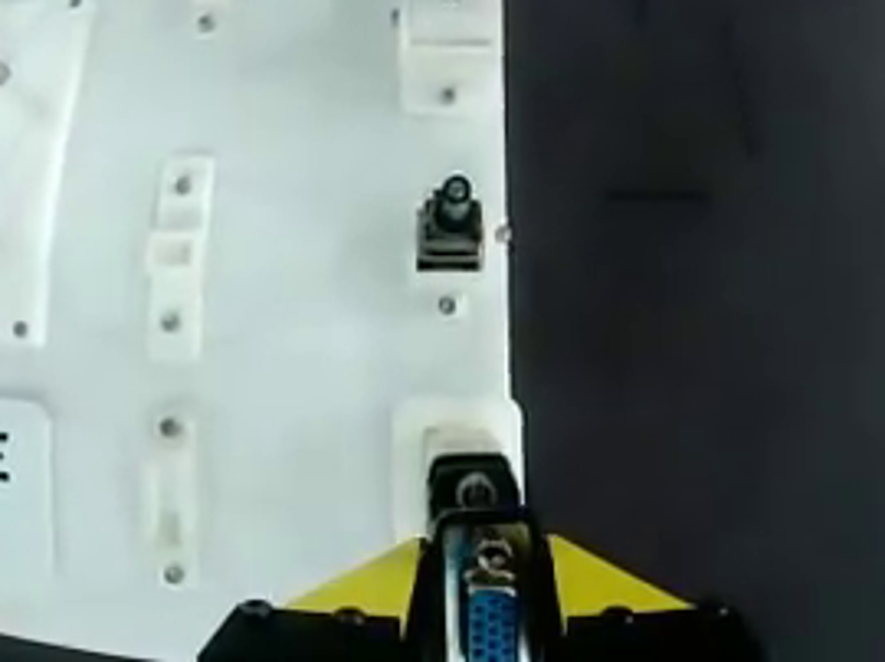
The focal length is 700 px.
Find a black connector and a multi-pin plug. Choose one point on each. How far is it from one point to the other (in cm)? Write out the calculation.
Black connector: pixel (453, 224), depth ≈ 17.0 cm
Multi-pin plug: pixel (486, 643), depth ≈ 9.3 cm
Gap across the image ≈ 7.0 cm
Depth gap = 17.0 - 9.3 = 7.7 cm
Distance = sqrt(gap across the image^2 + depth gap^2) = sqrt(7.0^2 + 7.7^2) = 10.4 cm
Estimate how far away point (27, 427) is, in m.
0.165
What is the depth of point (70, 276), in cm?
17.6
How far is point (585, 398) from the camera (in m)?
0.199
